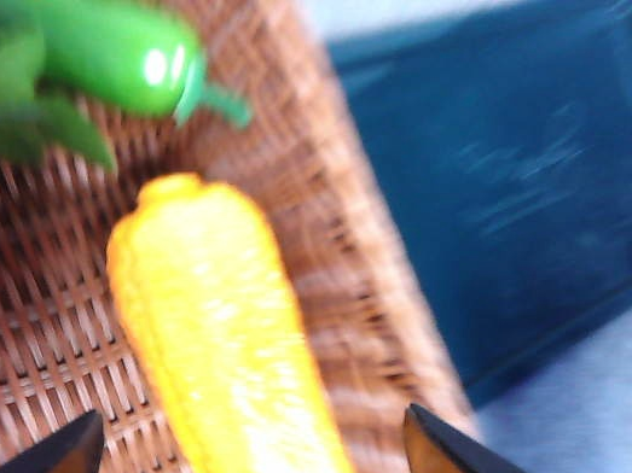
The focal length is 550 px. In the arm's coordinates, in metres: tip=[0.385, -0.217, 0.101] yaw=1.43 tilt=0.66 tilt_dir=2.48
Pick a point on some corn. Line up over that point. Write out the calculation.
Corn: pixel (233, 412)
Going straight down, the gripper lands at: (228, 419)
Offset right in the picture ≈ 0.001 m
Offset up in the picture ≈ 0.002 m
Picture right, in the arm's axes = (cos(yaw), sin(yaw)) = (cos(1.43), sin(1.43)) = (0.140, 0.990)
Picture up, in the arm's axes = (-sin(yaw), cos(yaw)) = (-0.990, 0.140)
Move = offset right × picture right + offset up × picture up = 0.001 × (0.140, 0.990) + 0.002 × (-0.990, 0.140) = (-0.002, 0.001) m
New position = tip + move = (0.385, -0.217) + (-0.002, 0.001) = (0.383, -0.216) m
Distance to move = √((-0.002)² + 0.001²) = 0.002 m
Lined up to begin with (within 0.02 m)? 0.002 < 0.02, so yes
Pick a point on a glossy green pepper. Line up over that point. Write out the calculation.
Glossy green pepper: pixel (108, 48)
Going straight down, the gripper lands at: (228, 419)
Offset right in the picture ≈ -0.036 m
Offset up in the picture ≈ 0.101 m
Picture right, in the arm's axes = (cos(yaw), sin(yaw)) = (cos(1.43), sin(1.43)) = (0.140, 0.990)
Picture up, in the arm's axes = (-sin(yaw), cos(yaw)) = (-0.990, 0.140)
Move = offset right × picture right + offset up × picture up = -0.036 × (0.140, 0.990) + 0.101 × (-0.990, 0.140) = (-0.105, -0.021) m
New position = tip + move = (0.385, -0.217) + (-0.105, -0.021) = (0.280, -0.238) m
Distance to move = √((-0.105)² + (-0.021)²) = 0.107 m
Lined up to begin with (within 0.02 m)? 0.107 ≥ 0.02, so no
